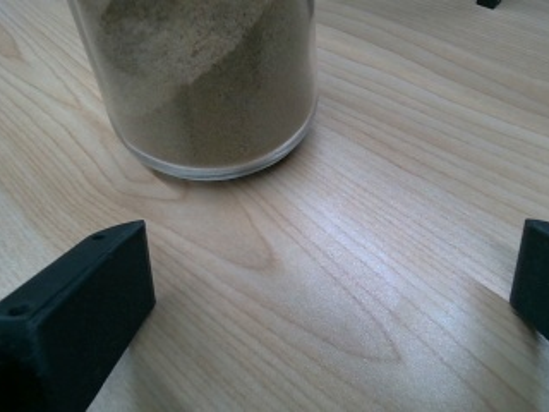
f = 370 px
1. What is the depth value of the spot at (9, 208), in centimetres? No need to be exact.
15
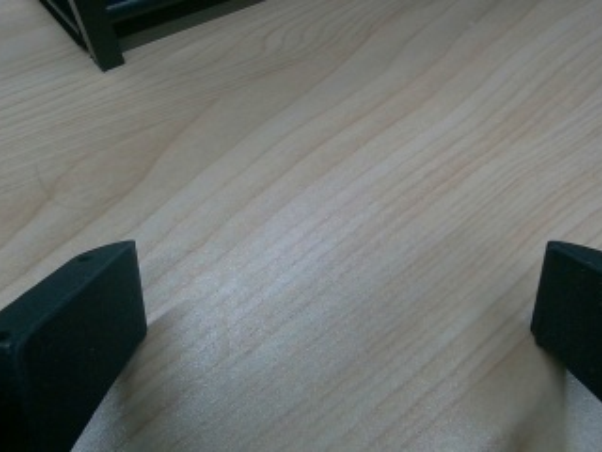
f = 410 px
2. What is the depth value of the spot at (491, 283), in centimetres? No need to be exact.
8
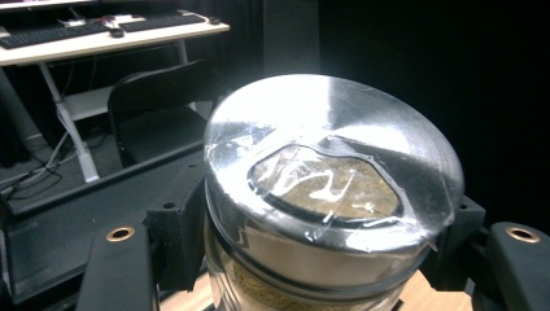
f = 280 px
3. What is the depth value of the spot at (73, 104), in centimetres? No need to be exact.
160
